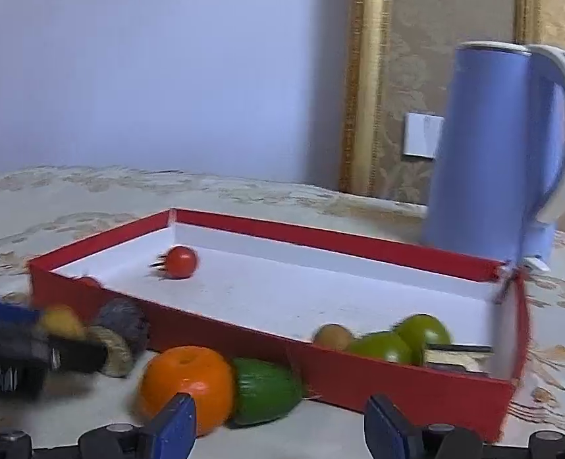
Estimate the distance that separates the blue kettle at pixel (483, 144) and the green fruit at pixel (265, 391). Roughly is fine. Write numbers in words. Thirty-five centimetres.
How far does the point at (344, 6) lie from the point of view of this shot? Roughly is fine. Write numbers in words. One hundred two centimetres.
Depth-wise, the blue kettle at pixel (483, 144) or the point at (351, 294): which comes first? The point at (351, 294).
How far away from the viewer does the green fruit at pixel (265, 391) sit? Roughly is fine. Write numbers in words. Twenty-one centimetres.
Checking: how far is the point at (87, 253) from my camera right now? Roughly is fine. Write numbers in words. Thirty-six centimetres.
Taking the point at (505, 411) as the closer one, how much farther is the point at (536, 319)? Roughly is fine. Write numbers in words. Fifteen centimetres.
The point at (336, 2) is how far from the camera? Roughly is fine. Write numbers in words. One hundred two centimetres.
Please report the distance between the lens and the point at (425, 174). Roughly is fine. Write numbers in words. One hundred centimetres.
